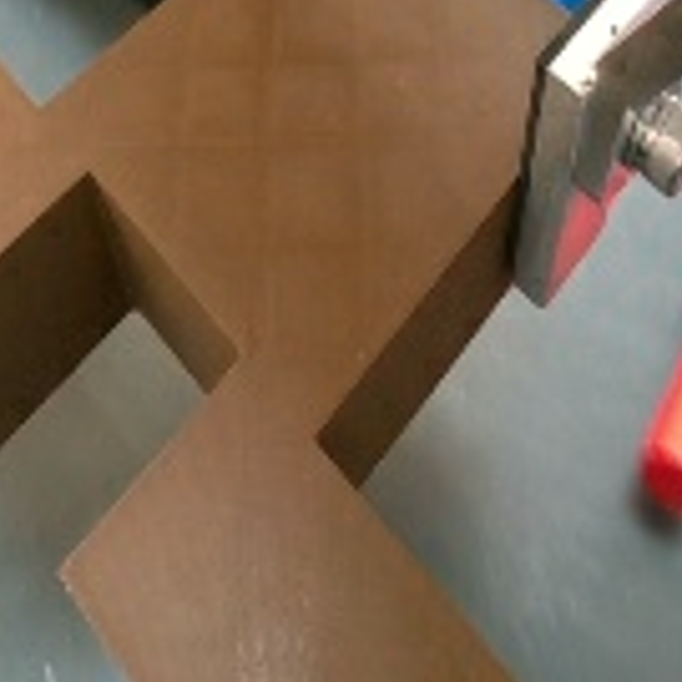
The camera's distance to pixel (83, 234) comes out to 0.13 meters.
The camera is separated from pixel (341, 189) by 0.12 meters.
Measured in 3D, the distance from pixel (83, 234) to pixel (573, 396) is 0.13 meters.
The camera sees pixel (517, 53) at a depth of 0.13 meters.
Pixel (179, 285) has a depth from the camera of 0.12 meters.
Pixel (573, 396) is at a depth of 0.20 meters.
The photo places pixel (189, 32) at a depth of 0.13 meters.
